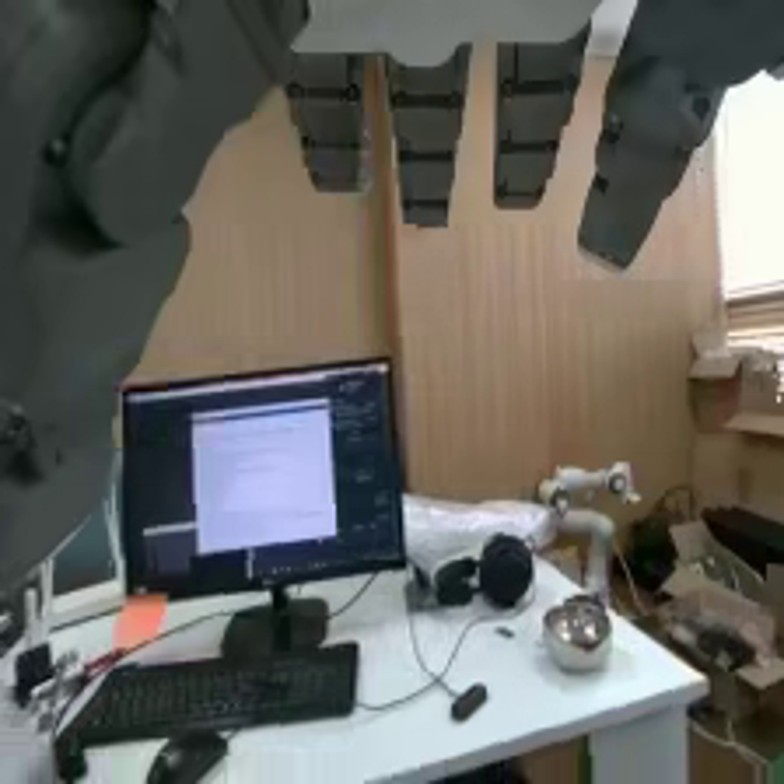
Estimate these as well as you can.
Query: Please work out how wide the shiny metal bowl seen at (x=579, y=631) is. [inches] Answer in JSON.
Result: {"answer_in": 4.2}
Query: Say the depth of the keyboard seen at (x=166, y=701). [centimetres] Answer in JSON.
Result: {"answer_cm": 74.9}
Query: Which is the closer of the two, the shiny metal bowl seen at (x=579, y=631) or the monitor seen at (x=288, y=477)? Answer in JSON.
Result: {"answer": "shiny metal bowl"}
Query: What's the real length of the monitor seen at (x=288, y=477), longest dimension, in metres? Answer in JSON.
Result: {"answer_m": 0.537}
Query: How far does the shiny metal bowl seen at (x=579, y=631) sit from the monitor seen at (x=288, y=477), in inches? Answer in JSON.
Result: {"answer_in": 22.2}
